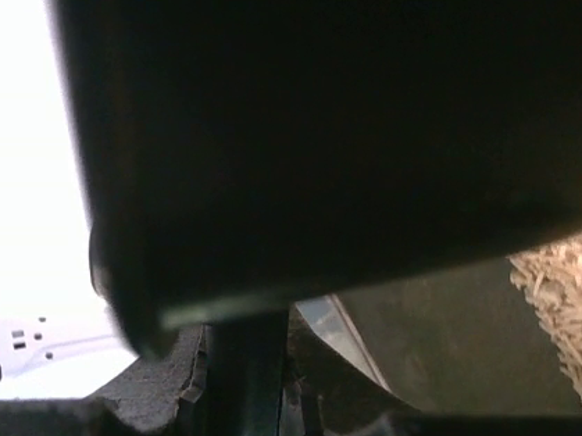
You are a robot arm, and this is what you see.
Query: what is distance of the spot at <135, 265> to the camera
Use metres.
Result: Its depth is about 0.064 metres.
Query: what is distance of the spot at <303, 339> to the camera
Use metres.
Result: Its depth is about 0.116 metres.
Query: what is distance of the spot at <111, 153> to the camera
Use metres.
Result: Its depth is about 0.057 metres.
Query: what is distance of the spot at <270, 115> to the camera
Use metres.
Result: Its depth is about 0.059 metres.
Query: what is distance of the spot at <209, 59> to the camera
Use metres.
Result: Its depth is about 0.055 metres.
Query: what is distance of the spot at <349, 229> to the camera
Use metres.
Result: Its depth is about 0.067 metres.
